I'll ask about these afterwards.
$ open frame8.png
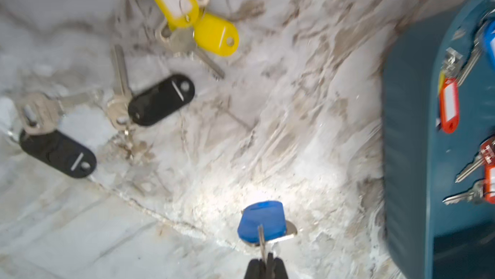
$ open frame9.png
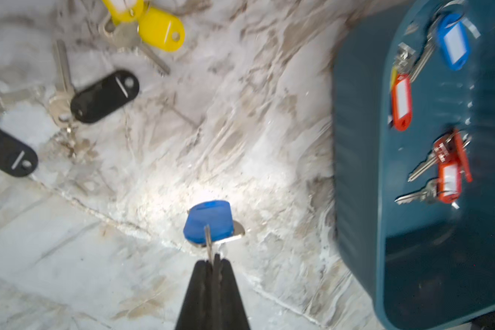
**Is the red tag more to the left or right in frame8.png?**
right

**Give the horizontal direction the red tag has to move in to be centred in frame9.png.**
left

